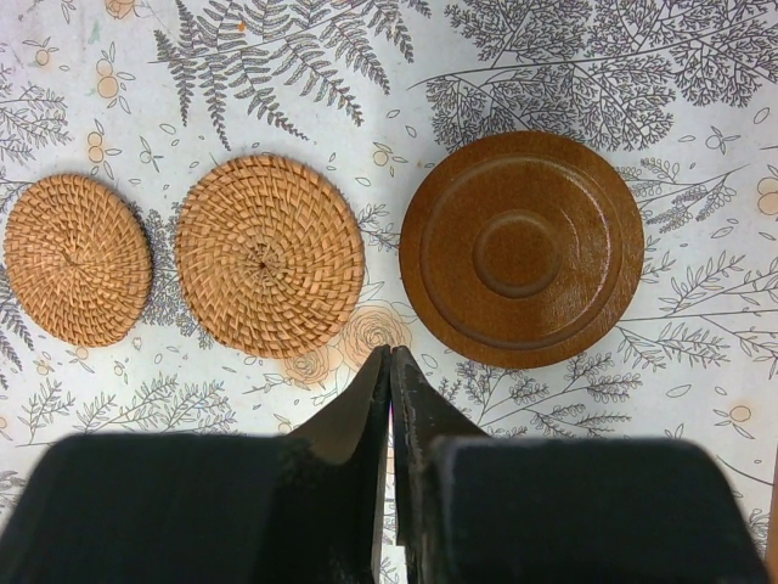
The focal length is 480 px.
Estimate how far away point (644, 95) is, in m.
0.206
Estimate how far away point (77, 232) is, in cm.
26.6
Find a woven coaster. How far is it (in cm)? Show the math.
Pixel: (269, 242)
Endpoints: (270, 156), (270, 357)
Size in pixels = 357 - 156 = 201 px
Actual size ~ 10.5 cm
Distance = focal length * actual size / size in pixels = 480 * 10.5 / 201 = 25.1 cm
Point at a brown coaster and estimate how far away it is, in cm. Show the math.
Pixel: (523, 237)
Endpoints: (400, 249), (642, 249)
Size in pixels = 642 - 400 = 242 px
Actual size ~ 10.8 cm
Distance = focal length * actual size / size in pixels = 480 * 10.8 / 242 = 21.4 cm
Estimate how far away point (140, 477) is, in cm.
3.2
